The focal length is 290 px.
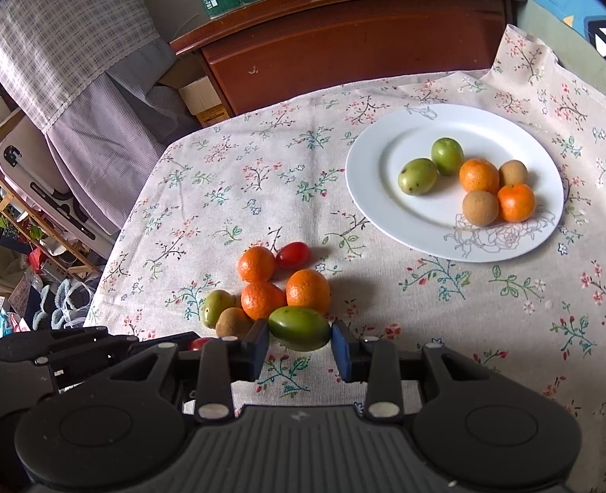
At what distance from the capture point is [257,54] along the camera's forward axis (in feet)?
1.11

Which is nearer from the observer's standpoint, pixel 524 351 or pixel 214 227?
pixel 524 351

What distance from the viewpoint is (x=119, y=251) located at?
0.32 metres

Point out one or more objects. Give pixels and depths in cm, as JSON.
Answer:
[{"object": "green fruit", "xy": [299, 328], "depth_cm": 13.3}, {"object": "white plate", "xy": [372, 191], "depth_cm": 23.6}]

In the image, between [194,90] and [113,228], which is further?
[113,228]

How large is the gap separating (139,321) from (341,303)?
19.7 cm

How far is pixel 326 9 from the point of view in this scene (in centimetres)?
27.4

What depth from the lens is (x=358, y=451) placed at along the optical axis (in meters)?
0.04

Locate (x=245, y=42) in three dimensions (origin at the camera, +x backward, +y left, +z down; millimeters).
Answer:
(-322, 78, -283)

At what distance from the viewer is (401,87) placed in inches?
13.62

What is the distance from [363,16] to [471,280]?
1.097ft

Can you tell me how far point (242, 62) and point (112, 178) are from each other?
1.399ft

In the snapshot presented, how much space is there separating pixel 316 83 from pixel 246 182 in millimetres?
193

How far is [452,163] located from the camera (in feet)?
0.70

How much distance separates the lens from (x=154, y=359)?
3.10 inches

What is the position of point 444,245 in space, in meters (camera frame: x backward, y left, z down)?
(-0.185, -0.098, -0.001)

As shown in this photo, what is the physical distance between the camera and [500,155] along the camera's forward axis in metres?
0.23

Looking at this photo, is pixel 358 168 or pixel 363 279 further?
pixel 358 168
